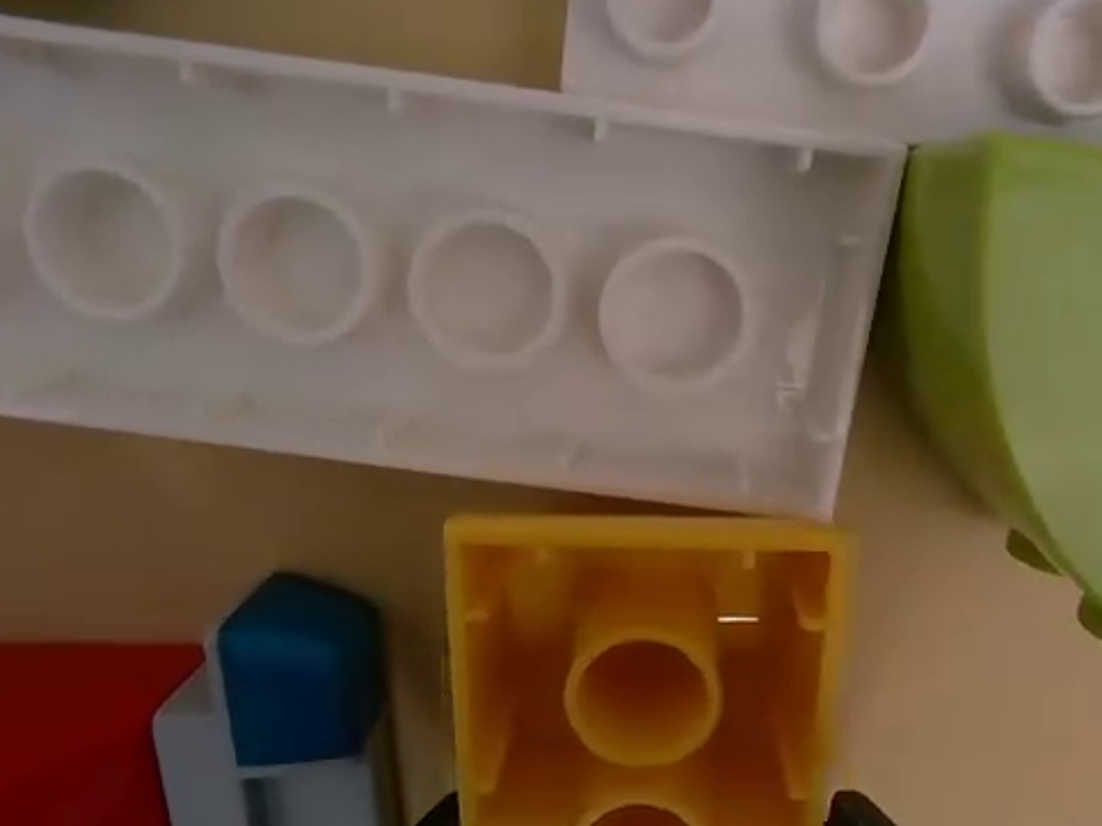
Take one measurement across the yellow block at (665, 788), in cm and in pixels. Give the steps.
True size ≈ 3.2 cm
Edge pixels: (460, 788), (821, 788)
Apparent size = 821 − 460 = 361 px
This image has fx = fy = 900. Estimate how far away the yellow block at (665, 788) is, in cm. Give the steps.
Depth = focal length × true size / apparent size = 900 × 3.2 / 361 = 8.0 cm
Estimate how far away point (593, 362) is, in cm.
7.9
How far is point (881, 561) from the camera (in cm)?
9.7
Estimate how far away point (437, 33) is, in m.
0.08
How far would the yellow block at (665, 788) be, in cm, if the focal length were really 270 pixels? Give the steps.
Depth = focal length × true size / apparent size = 270 × 3.2 / 361 = 2.4 cm
